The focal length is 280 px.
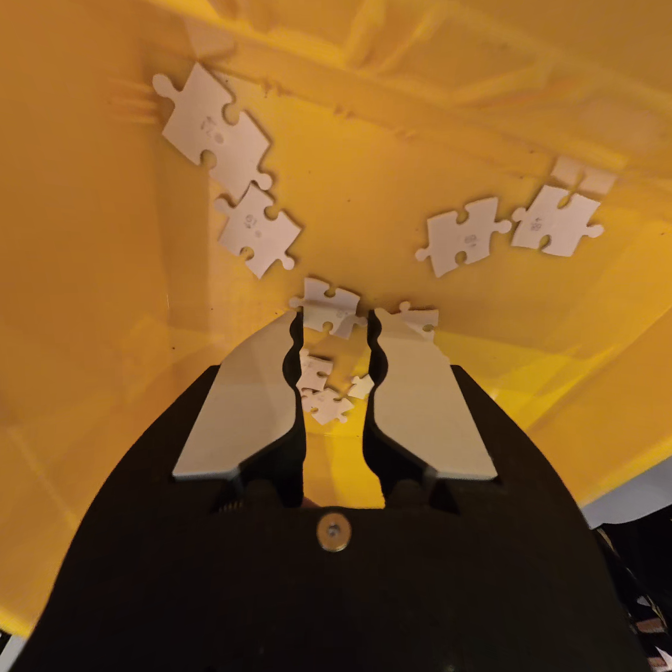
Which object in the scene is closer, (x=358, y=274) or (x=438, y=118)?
(x=438, y=118)

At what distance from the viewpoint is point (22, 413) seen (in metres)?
0.072

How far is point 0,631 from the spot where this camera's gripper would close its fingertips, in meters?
1.515

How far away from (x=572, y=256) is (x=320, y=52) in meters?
0.141

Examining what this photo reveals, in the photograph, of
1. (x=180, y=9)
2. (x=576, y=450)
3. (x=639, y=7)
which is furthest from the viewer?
(x=576, y=450)

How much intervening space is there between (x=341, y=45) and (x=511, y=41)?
0.028 metres

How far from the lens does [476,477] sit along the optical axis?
0.061 m

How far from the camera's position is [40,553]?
0.089m

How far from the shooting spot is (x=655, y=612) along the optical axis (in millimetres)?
1201

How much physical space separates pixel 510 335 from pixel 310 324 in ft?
0.373

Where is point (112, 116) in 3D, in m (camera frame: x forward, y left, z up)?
(0.079, 0.062, 0.061)

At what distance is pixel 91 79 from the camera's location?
6.9 cm

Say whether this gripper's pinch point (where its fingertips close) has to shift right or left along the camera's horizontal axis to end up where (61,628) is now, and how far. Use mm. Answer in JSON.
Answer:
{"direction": "left", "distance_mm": 41}

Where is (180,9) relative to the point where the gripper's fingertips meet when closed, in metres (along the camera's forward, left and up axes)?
(-0.092, 0.028, 0.048)

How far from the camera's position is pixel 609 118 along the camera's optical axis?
4.7 cm

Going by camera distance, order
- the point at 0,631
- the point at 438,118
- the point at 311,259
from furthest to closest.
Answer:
the point at 0,631 > the point at 311,259 > the point at 438,118

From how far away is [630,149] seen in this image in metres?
0.059

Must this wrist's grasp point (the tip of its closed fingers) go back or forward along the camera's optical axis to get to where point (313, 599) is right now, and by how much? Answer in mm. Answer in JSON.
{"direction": "back", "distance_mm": 101}

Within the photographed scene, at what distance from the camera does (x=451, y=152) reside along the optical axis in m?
0.105

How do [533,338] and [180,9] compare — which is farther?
[533,338]

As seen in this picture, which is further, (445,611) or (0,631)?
(0,631)

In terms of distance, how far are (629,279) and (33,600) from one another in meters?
0.276

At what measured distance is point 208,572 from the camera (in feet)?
0.145

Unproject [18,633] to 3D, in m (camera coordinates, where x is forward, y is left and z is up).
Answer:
(0.090, 0.102, -0.095)

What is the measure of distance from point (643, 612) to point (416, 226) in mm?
2226

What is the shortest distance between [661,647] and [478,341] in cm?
250.5

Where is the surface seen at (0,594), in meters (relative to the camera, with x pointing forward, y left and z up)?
(0.078, 0.093, -0.072)
